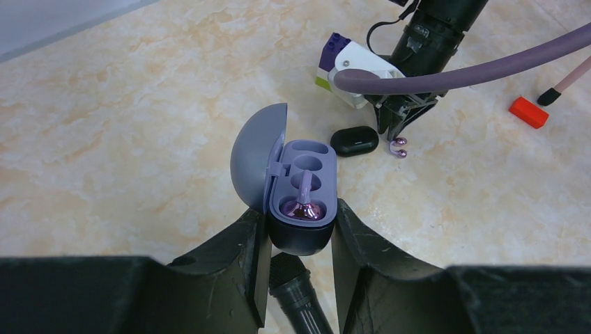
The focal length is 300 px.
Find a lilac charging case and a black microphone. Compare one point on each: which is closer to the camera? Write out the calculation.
Lilac charging case: at (270, 165), depth ≈ 12.4 cm
Black microphone: at (292, 291), depth ≈ 31.3 cm
Depths: 12.4 < 31.3
Closer to the camera: lilac charging case
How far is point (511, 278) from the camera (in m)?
0.033
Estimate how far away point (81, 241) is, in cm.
35.3
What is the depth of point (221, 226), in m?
0.372
